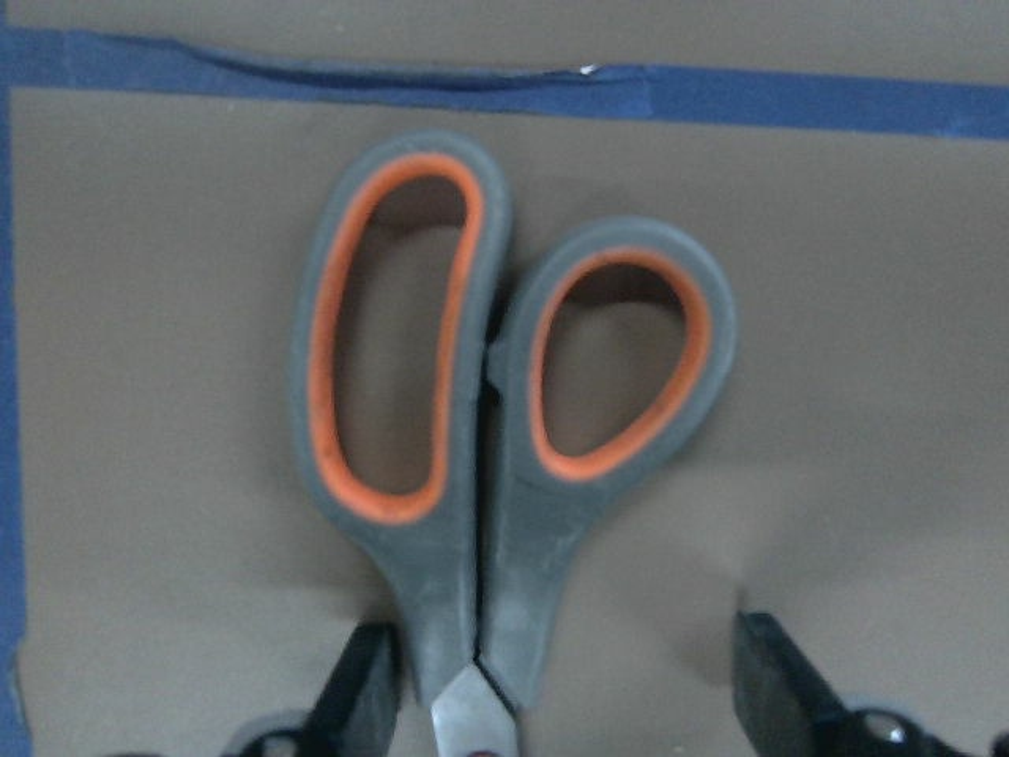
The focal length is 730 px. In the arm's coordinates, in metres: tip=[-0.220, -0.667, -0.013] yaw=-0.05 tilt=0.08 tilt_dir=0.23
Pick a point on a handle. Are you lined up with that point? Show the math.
Handle: pixel (418, 535)
Spot straight below the gripper: (562, 644)
Error right in the picture ~ -0.029 m
Error up in the picture ~ 0.032 m
Picture right, in the arm's axes = (cos(yaw), sin(yaw)) = (cos(-0.05), sin(-0.05)) = (0.999, -0.050)
Picture up, in the arm's axes = (-sin(yaw), cos(yaw)) = (0.050, 0.999)
Move = error right * picture right + error up * picture up = -0.029 * (0.999, -0.050) + 0.032 * (0.050, 0.999) = (-0.027, 0.033) m
Target = tip + move = (-0.220, -0.667) + (-0.027, 0.033) = (-0.247, -0.634) m
Distance to move = sqrt((-0.027)**2 + 0.033**2) = 0.043 m
Lined up (within 0.02 m)? 0.043 >= 0.02, so no
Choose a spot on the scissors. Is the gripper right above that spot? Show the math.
Scissors: pixel (478, 650)
Spot straight below the gripper: (562, 644)
Error right in the picture ~ -0.018 m
Error up in the picture ~ 0.006 m
Picture right, in the arm's axes = (cos(yaw), sin(yaw)) = (cos(-0.05), sin(-0.05)) = (0.999, -0.050)
Picture up, in the arm's axes = (-sin(yaw), cos(yaw)) = (0.050, 0.999)
Move = error right * picture right + error up * picture up = -0.018 * (0.999, -0.050) + 0.006 * (0.050, 0.999) = (-0.018, 0.007) m
Target = tip + move = (-0.220, -0.667) + (-0.018, 0.007) = (-0.238, -0.660) m
Distance to move = sqrt((-0.018)**2 + 0.007**2) = 0.019 m
Lined up (within 0.02 m)? 0.019 < 0.02, so yes
